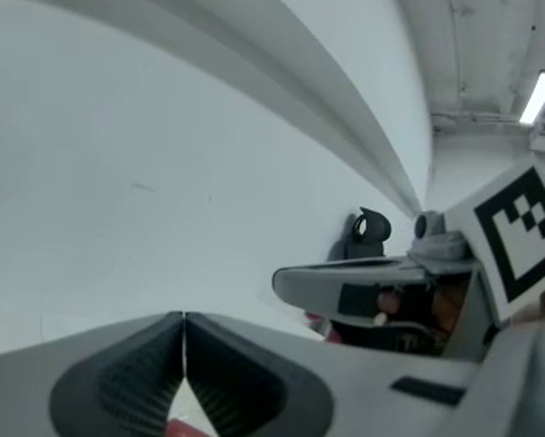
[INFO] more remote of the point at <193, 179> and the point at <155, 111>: The point at <193, 179>
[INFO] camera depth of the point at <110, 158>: 32.6 centimetres
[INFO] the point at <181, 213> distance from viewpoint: 47.2 centimetres
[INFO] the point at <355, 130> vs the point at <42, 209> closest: The point at <42, 209>
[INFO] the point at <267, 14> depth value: 43.3 centimetres
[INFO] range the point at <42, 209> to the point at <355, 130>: 123.3 centimetres
